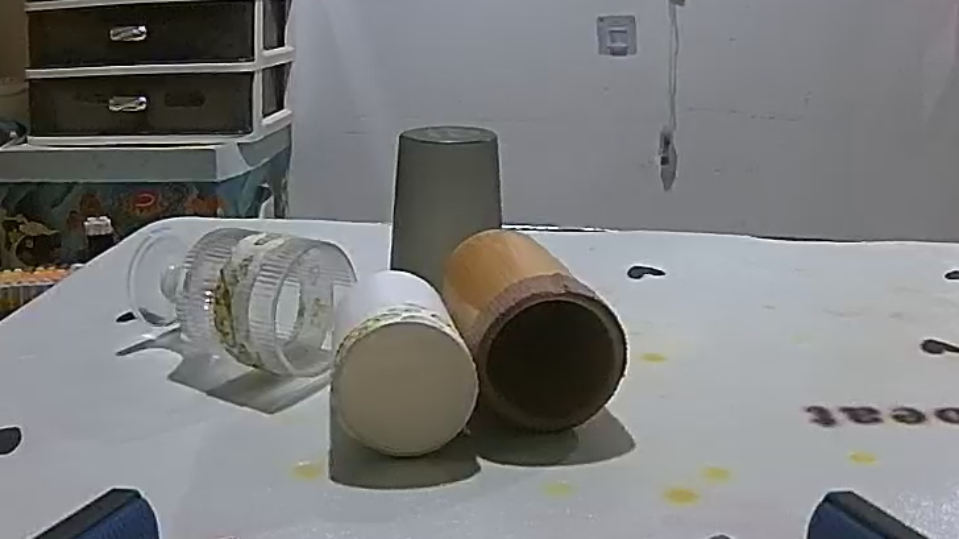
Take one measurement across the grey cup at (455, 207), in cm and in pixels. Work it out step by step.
Real size ≈ 6.3 cm
Edges: (394, 205), (501, 210)
Size in pixels = √((501 - 394)² + (210 - 205)²) = 107 px
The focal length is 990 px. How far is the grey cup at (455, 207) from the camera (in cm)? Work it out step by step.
Depth = focal length · real size / size in pixels = 990 · 6.3 / 107 = 58.3 cm
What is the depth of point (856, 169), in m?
1.327
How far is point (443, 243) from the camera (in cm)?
57.0
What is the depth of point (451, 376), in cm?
41.5
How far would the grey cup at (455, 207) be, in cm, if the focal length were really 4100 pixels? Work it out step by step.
Depth = focal length · real size / size in pixels = 4100 · 6.3 / 107 = 241.4 cm
